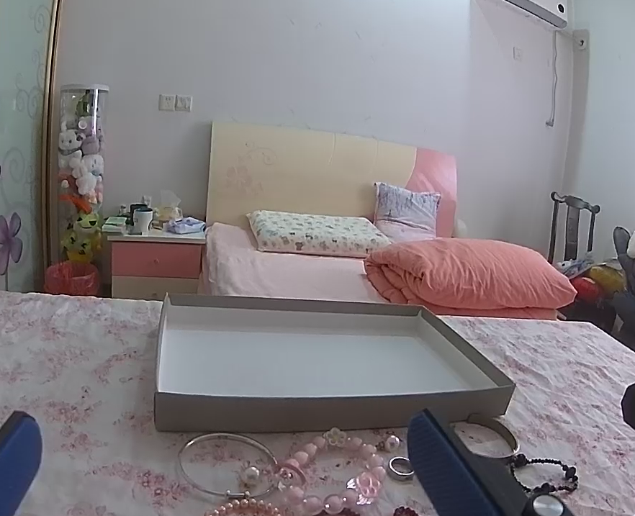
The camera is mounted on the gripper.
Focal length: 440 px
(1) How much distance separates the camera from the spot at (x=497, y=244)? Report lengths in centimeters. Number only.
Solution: 165.1
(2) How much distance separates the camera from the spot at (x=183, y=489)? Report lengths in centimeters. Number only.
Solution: 24.3
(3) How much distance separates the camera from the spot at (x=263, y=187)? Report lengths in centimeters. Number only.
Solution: 232.7
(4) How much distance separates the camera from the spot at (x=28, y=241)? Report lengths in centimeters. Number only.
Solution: 181.8
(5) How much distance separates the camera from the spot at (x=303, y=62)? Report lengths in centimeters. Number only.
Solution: 229.1
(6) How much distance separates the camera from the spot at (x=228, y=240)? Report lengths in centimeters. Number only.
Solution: 206.4
